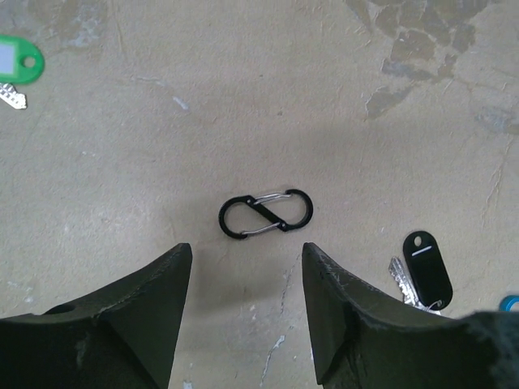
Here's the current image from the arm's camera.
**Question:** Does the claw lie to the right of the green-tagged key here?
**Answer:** Yep.

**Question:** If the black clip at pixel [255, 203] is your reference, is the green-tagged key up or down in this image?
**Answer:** Up.

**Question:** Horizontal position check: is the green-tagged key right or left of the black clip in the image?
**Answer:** Left.

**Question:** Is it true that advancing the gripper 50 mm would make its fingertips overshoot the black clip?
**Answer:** Yep.

